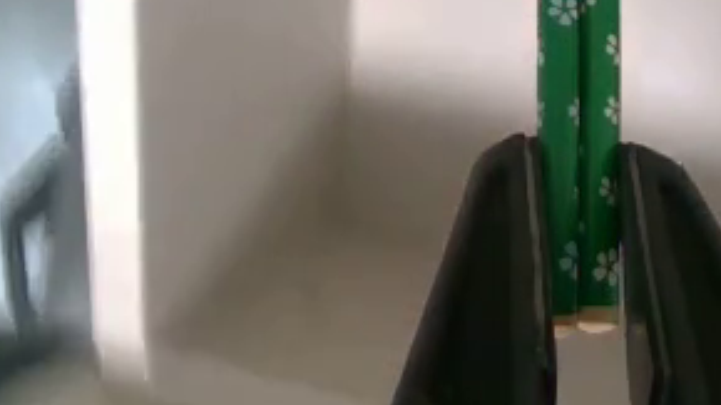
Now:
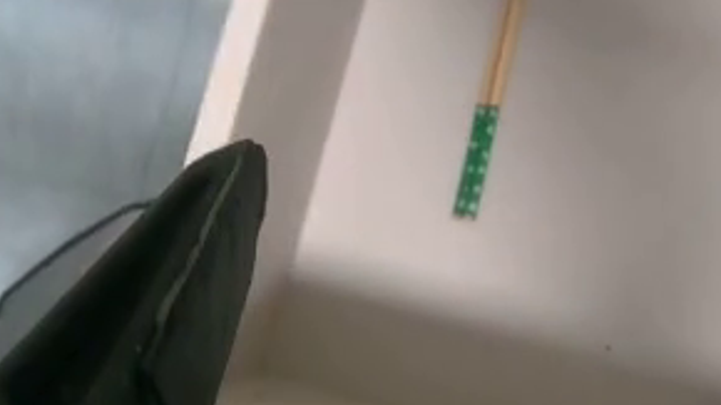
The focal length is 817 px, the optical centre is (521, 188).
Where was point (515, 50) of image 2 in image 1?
out of view
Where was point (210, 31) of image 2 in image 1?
out of view
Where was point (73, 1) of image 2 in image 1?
out of view
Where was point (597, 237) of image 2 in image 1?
out of view
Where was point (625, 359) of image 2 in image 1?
out of view
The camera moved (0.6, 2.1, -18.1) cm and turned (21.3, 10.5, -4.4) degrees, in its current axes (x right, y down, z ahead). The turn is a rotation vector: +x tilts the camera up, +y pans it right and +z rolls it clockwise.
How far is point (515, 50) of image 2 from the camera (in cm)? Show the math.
In image 1: out of view, so can't triangulate
Depth by eye ≈ 52.5 cm
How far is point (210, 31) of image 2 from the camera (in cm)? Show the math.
In image 1: out of view, so can't triangulate
Depth by eye ≈ 89.3 cm
